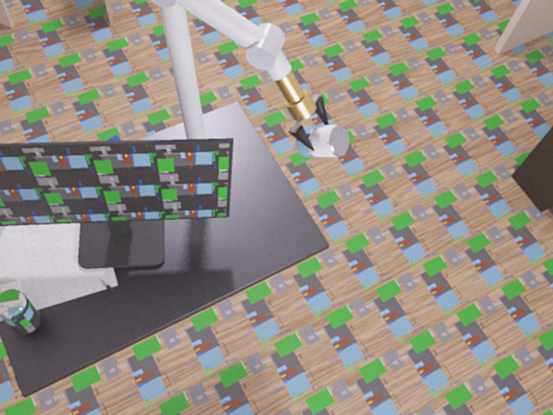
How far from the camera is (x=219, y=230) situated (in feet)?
5.45

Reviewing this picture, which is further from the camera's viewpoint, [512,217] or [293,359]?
[512,217]

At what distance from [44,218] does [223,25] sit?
0.65m

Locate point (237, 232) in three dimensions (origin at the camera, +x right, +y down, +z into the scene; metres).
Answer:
(-0.106, 0.068, 1.662)

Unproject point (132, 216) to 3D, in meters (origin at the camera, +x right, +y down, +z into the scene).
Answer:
(-0.356, 0.021, 1.507)

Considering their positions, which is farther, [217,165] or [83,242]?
[83,242]

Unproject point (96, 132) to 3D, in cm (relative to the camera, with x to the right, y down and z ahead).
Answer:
(-80.5, -33.7, 274.2)

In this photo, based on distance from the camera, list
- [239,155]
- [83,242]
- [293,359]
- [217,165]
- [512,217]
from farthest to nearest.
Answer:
1. [512,217]
2. [293,359]
3. [239,155]
4. [83,242]
5. [217,165]

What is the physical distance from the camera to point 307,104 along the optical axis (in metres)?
1.37

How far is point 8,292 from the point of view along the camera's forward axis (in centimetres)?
137.6

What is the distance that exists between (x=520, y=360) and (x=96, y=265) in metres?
1.73

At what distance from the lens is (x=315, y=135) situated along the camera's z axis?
1429 mm

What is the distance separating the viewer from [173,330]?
235.2 centimetres

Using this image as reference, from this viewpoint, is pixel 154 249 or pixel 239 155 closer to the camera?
pixel 154 249

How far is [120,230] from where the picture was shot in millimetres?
1595

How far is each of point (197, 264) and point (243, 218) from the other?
7.24 inches

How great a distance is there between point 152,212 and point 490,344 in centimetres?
158.9

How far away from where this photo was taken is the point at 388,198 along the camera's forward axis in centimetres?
272.3

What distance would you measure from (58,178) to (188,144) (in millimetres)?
307

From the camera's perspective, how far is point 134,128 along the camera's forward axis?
276.9 cm

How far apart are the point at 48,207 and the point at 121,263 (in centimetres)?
24.5

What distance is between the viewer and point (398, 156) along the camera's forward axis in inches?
111.64

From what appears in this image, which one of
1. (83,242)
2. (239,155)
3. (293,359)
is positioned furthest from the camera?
(293,359)
